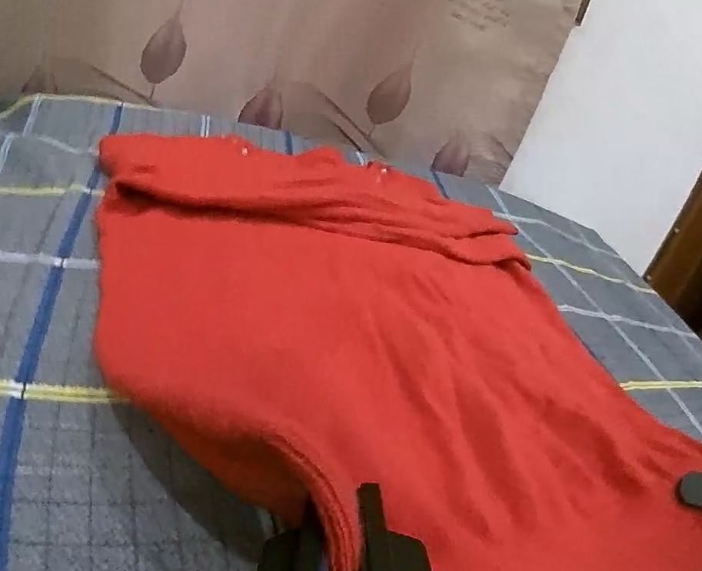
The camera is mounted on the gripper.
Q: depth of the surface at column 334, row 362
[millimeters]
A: 237
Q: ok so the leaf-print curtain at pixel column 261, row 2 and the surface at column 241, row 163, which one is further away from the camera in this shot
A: leaf-print curtain at pixel column 261, row 2
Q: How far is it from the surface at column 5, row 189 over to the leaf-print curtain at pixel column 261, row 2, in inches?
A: 13.9
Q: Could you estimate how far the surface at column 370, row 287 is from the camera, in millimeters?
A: 317
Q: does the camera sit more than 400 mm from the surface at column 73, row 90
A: Yep
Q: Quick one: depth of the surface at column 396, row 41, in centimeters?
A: 53.6
